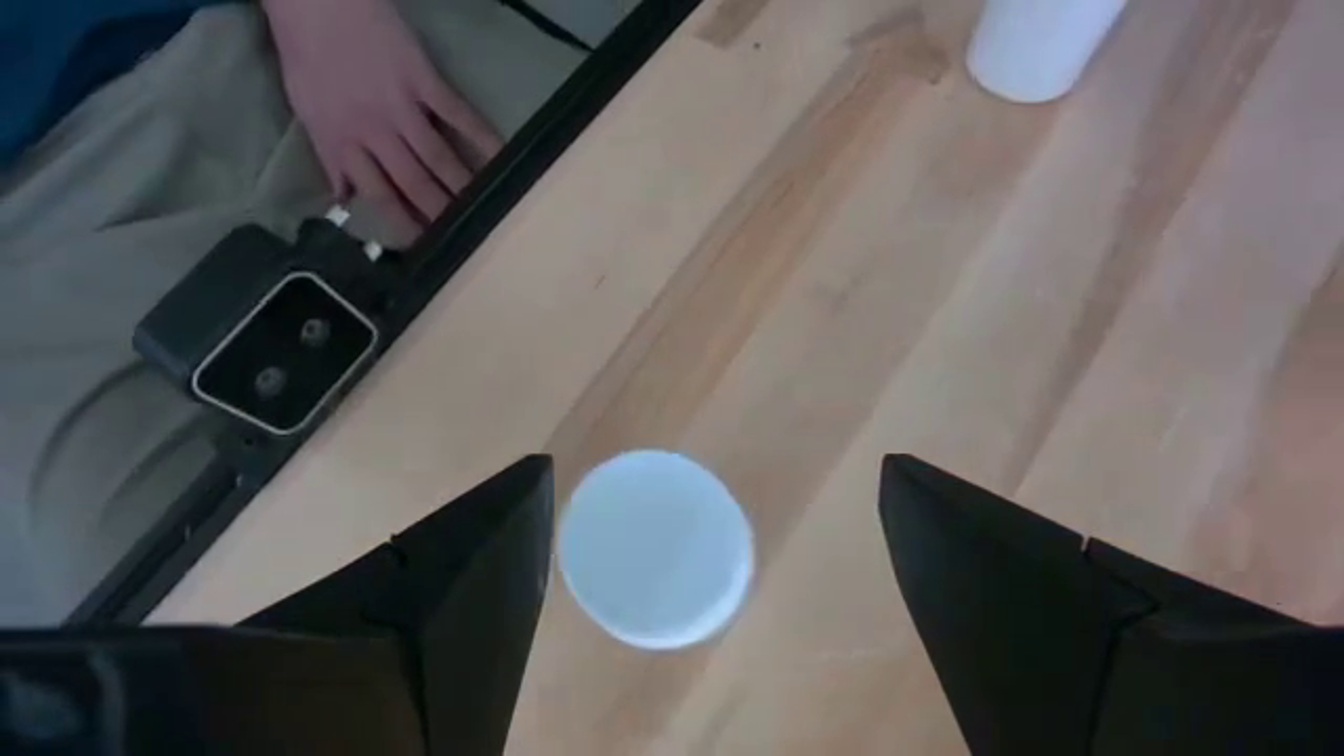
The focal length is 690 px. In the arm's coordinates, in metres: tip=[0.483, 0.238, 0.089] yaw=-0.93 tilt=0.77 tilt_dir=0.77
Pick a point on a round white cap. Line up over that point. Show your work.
Round white cap: pixel (654, 547)
Going straight down, the gripper lands at: (740, 532)
Error right in the picture ≈ -0.018 m
Error up in the picture ≈ -0.002 m
Picture right, in the arm's axes = (cos(yaw), sin(yaw)) = (cos(-0.93), sin(-0.93)) = (0.598, -0.802)
Picture up, in the arm's axes = (-sin(yaw), cos(yaw)) = (0.802, 0.598)
Move = error right × picture right + error up × picture up = -0.018 × (0.598, -0.802) + (-0.002) × (0.802, 0.598) = (-0.012, 0.013) m
Target = tip + move = (0.483, 0.238) + (-0.012, 0.013) = (0.471, 0.251) m
Distance to move = √((-0.012)² + 0.013²) = 0.018 m
Lined up before moving (within 0.02 m)? 0.018 < 0.02, so yes
